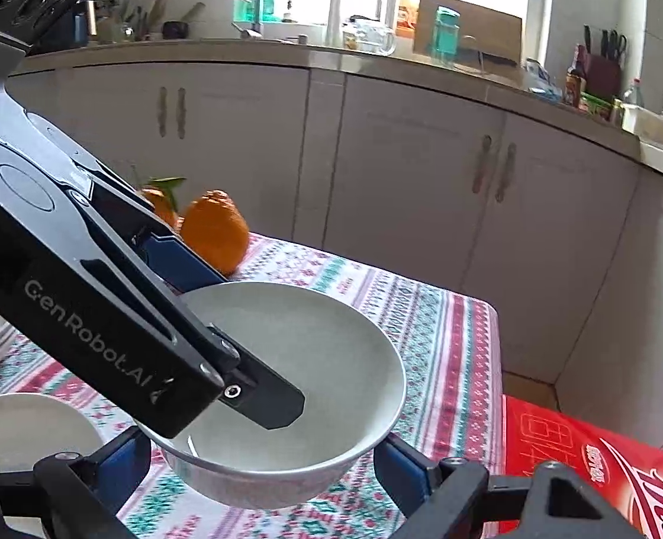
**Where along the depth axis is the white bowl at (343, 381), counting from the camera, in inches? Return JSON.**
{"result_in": 7.0}

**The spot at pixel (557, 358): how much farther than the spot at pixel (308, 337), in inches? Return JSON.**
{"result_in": 37.4}

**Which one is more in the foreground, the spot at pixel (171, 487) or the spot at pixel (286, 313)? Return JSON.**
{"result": "spot at pixel (286, 313)"}

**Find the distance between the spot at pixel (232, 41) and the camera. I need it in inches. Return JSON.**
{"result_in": 38.6}

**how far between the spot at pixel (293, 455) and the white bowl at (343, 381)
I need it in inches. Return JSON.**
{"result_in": 1.4}

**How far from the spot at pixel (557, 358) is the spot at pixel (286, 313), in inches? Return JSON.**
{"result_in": 46.7}

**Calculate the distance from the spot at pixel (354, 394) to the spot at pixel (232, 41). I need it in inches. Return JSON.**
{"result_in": 41.4}

